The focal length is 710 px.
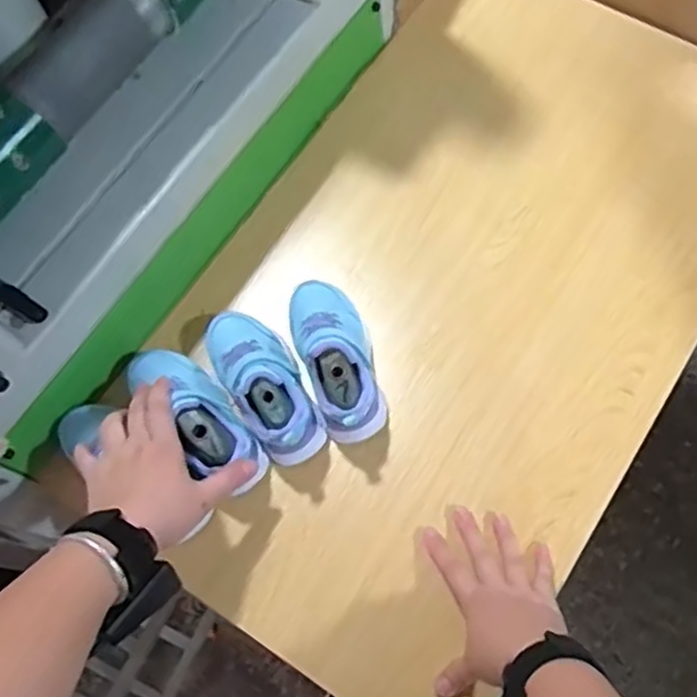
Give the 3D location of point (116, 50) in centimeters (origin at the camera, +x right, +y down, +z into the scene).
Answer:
(-18.2, -23.5, 59.6)

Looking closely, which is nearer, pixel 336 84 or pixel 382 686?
pixel 382 686

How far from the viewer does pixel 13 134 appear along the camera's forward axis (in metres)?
0.572

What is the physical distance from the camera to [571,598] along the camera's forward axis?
1.304 meters

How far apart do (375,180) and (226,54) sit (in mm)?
195

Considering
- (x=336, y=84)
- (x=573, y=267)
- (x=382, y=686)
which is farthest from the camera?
(x=336, y=84)

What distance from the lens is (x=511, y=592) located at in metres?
0.582

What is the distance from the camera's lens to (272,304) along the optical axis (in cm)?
74.6

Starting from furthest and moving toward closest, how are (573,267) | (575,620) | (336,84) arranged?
(575,620) → (336,84) → (573,267)

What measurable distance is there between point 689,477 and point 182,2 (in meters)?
1.189

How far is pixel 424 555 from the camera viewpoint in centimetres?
63.5

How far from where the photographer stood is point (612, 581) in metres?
1.289

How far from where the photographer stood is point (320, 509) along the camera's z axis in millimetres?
667

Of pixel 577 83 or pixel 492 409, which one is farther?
pixel 577 83

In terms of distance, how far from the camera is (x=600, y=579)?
1.296 metres

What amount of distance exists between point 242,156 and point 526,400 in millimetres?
376

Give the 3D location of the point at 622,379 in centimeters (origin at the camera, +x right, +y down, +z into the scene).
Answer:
(27.0, 3.1, 68.1)

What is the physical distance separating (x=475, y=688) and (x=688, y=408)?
39.03 inches

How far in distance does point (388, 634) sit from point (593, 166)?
1.771 ft

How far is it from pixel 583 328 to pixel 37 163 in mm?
512

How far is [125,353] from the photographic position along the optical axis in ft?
2.411

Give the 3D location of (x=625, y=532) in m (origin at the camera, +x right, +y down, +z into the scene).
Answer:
(0.527, 0.350, 1.297)

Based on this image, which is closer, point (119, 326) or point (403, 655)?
point (403, 655)
